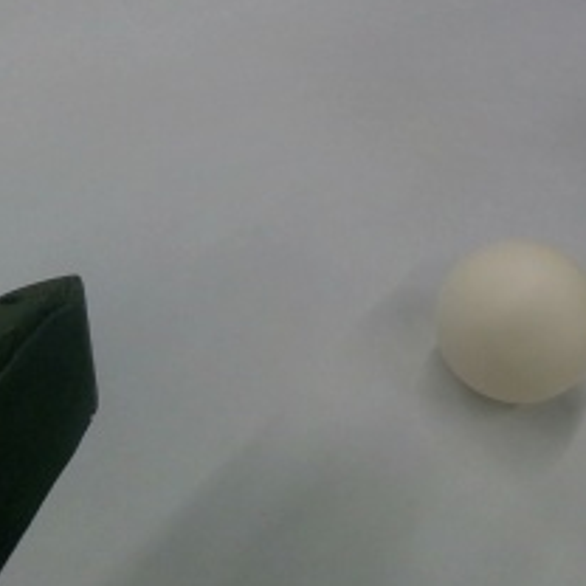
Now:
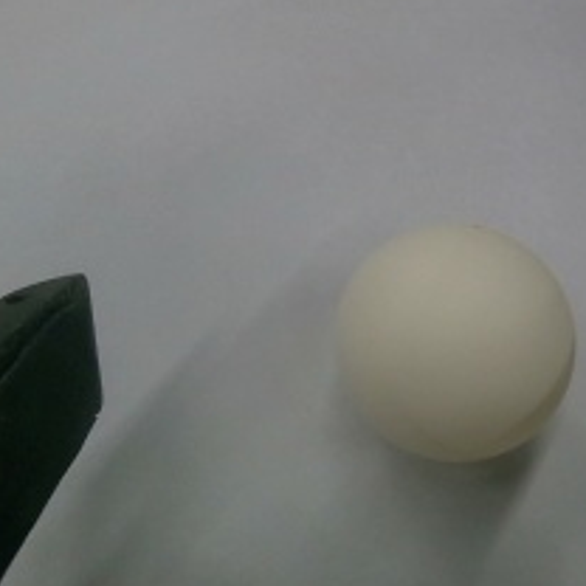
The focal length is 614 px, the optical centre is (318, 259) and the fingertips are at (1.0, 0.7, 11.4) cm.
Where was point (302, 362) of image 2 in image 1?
[401, 346]
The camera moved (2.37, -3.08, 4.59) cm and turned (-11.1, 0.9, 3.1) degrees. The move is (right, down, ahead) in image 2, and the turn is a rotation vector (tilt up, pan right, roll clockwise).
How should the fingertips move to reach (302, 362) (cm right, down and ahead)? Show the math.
Same point in image 1: (401, 346)
Lens distortion: small
With the camera's turn undone = (401, 346) rotated by (11.1, -0.9, -3.1) degrees = (392, 222)
Disparity in y = 222 - 362 = -140 px
Pixels from centre = 222 - 259 = -37 px
Depth = (focal length × move down - pixels from centre × move ahead) / disparity = (614 × (-3.08) - (-37) × 4.59) / (-140) = (-1891.12 - (-169.83)) / (-140) = -1721.29 / (-140) = 12.3 cm
Right of the camera = (x - centre x) × depth / focal length = (302 - 318) × 12.3 / 614 = -0.3 cm
Down from the camera = (y - centre y) × depth / focal length = (362 - 259) × 12.3 / 614 = 2.1 cm
Offset = (right, down, depth) - fingertips = (-0.3, 2.1, 12.3) - (1.0, 0.7, 11.4) = (-1.3, 1.4, 0.9) cm
Between the fingers? maybe
